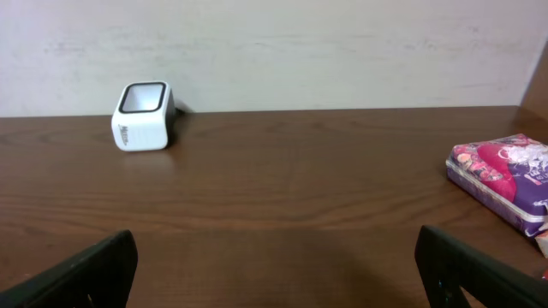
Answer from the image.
Q: Compute the depth of the spot at pixel <509, 227> in camera coordinates.
A: 31.5 cm
Q: Checking: how far is the spot at pixel <434, 124> from my camera right now?
A: 54.2 cm
Q: Depth of the spot at pixel <44, 195> from the viewer?
A: 37.5 cm
Q: What depth does the camera see the spot at pixel <47, 30> at?
A: 51.2 cm
Q: The spot at pixel <224, 180> or the spot at pixel <461, 61>: which one is farther away from the camera?
A: The spot at pixel <461, 61>
Q: distance from camera to the spot at pixel <475, 32>?
A: 52.6 cm
Q: Give an estimate of the distance between the spot at pixel <224, 180> and the spot at pixel <475, 32>.
A: 54.7 cm
Q: In three-dimensional space, how far apart are the spot at pixel <509, 227> and the spot at pixel <44, 195>?
A: 58.7 cm
